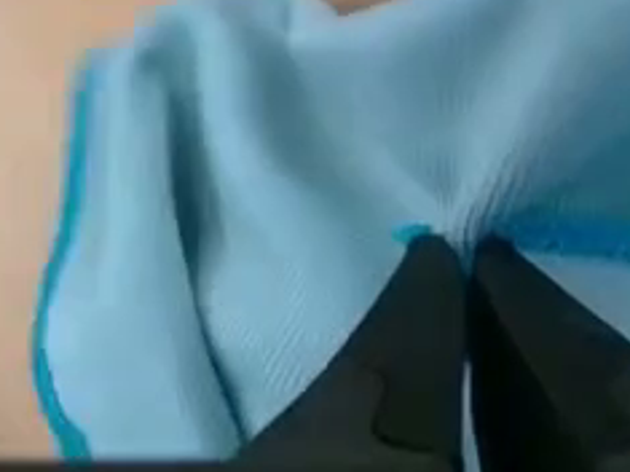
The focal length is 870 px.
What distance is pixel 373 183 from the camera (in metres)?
0.157

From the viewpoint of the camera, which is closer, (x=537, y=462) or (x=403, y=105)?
(x=537, y=462)

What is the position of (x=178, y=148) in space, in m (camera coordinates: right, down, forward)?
(-0.026, -0.017, 0.174)

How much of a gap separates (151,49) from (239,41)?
0.020 metres

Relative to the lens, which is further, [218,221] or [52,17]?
[52,17]

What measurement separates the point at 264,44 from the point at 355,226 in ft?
0.126

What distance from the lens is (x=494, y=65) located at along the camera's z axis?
0.141m

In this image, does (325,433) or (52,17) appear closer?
(325,433)

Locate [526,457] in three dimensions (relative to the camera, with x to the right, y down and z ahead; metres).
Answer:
(0.019, 0.019, 0.077)

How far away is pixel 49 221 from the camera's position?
215mm

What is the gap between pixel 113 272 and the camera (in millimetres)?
177

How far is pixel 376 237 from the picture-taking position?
0.157 metres

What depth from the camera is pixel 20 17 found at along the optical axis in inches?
8.23

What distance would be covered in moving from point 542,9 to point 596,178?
0.097ft

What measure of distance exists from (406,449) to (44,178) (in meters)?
0.171

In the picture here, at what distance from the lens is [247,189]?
0.538ft

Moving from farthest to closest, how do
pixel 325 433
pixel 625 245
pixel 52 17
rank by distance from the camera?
pixel 52 17
pixel 625 245
pixel 325 433

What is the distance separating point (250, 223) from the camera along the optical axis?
6.53 inches

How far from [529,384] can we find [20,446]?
184 millimetres

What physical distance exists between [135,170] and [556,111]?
0.273 feet

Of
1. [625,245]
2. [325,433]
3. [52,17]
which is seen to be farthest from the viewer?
[52,17]

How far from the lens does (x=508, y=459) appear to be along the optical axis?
8.4cm

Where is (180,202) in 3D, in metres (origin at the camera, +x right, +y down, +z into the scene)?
(-0.026, -0.007, 0.175)
